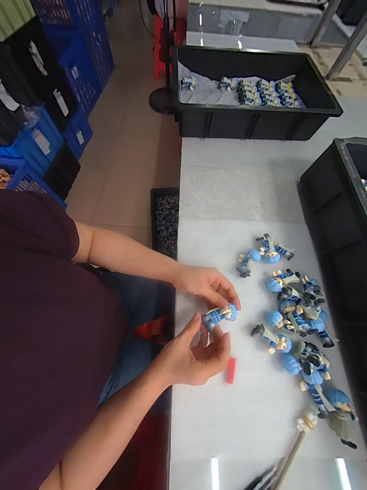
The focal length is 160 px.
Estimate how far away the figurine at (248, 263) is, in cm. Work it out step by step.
Endpoints: (256, 250), (240, 276)
Physical size ≈ 6.5 cm
Size in pixels = sqrt((256 - 240)^2 + (276 - 250)^2) = 31 px
Depth = focal length * physical size / size in pixels = 160 * 6.5 / 31 = 33.5 cm
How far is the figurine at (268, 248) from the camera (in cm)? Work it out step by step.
Endpoints: (261, 236), (274, 263)
Physical size ≈ 6.5 cm
Size in pixels = sqrt((274 - 261)^2 + (263 - 236)^2) = 30 px
Depth = focal length * physical size / size in pixels = 160 * 6.5 / 30 = 34.7 cm
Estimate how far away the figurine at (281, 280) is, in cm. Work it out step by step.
Endpoints: (268, 288), (299, 272)
Physical size ≈ 7.0 cm
Size in pixels = sqrt((299 - 268)^2 + (288 - 272)^2) = 35 px
Depth = focal length * physical size / size in pixels = 160 * 7.0 / 35 = 32.0 cm
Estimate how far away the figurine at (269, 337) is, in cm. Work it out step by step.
Endpoints: (251, 330), (290, 351)
Physical size ≈ 7.8 cm
Size in pixels = sqrt((290 - 251)^2 + (351 - 330)^2) = 44 px
Depth = focal length * physical size / size in pixels = 160 * 7.8 / 44 = 28.4 cm
